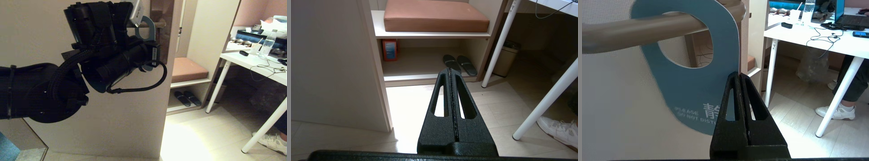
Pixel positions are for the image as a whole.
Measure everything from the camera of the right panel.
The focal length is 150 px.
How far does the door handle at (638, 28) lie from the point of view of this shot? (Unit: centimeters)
9.2 centimeters
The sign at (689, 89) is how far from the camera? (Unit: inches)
6.7 inches
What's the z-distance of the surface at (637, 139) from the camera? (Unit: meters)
0.216 meters
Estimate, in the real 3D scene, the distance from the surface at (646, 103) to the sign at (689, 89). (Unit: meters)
0.075 meters
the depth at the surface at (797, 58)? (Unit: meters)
2.105 meters
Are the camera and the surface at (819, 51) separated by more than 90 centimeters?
yes
